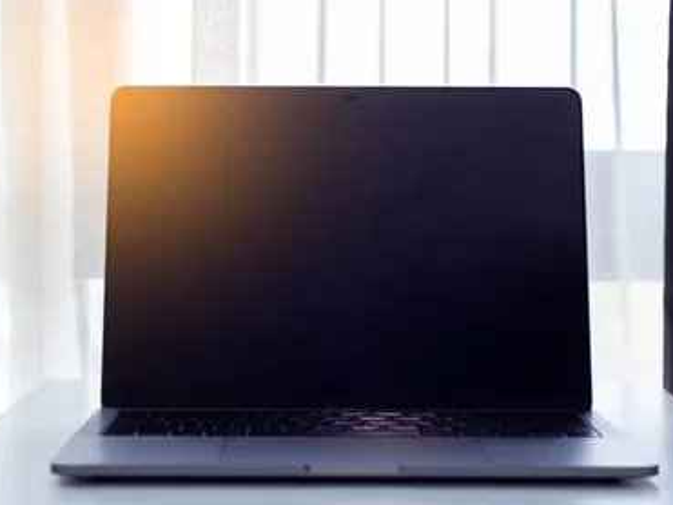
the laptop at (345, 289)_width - 289mm
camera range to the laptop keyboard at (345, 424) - 922mm
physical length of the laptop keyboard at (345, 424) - 280mm
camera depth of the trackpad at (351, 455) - 847mm
